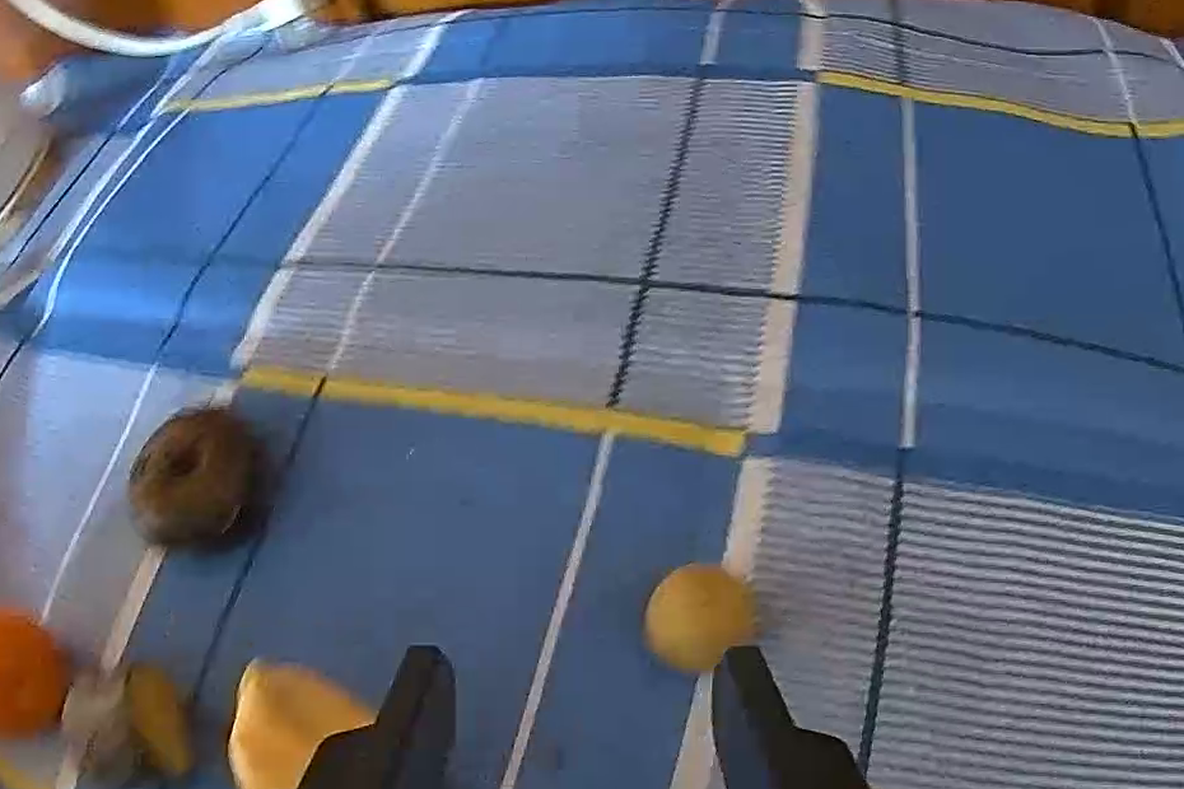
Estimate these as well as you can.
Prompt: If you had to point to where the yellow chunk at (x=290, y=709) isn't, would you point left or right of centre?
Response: right

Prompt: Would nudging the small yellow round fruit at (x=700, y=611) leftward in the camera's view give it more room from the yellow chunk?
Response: no

